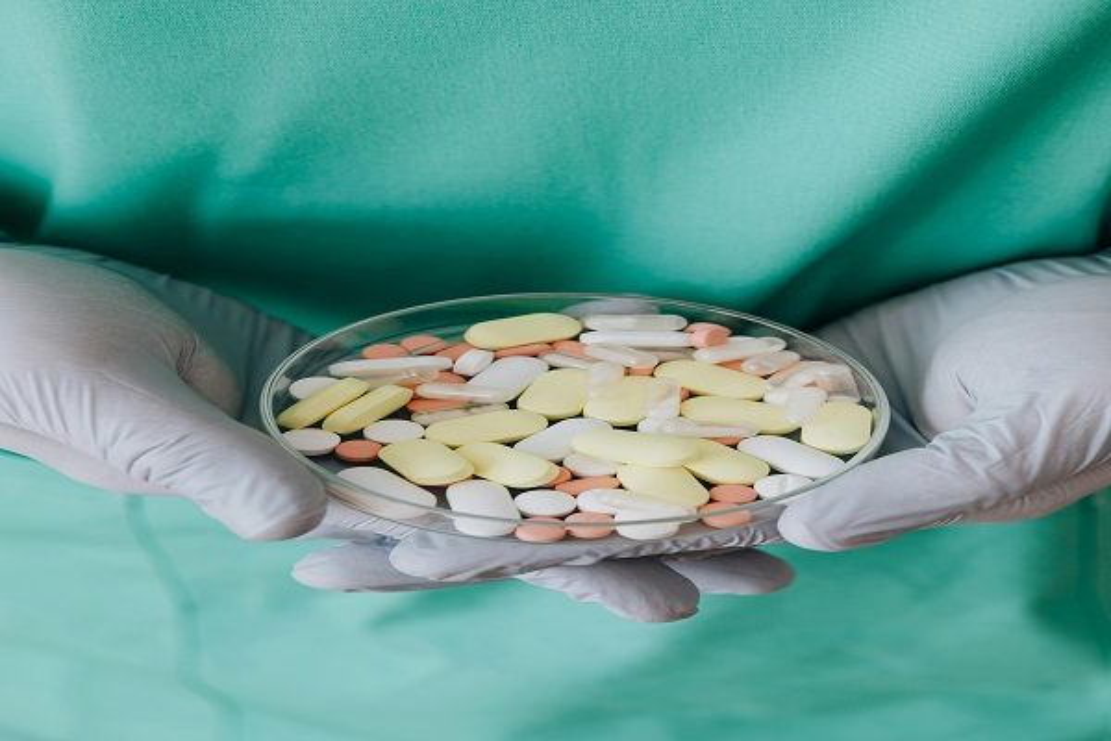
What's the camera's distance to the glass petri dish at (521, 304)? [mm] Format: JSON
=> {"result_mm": 444}
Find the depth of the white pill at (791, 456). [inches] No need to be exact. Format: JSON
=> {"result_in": 15}
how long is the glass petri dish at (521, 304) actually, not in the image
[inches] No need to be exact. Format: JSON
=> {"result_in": 4}
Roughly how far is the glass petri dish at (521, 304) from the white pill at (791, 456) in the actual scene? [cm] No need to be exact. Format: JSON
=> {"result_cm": 7}
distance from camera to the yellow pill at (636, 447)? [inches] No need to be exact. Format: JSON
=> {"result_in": 15}
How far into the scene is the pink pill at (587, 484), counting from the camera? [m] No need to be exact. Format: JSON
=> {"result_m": 0.38}
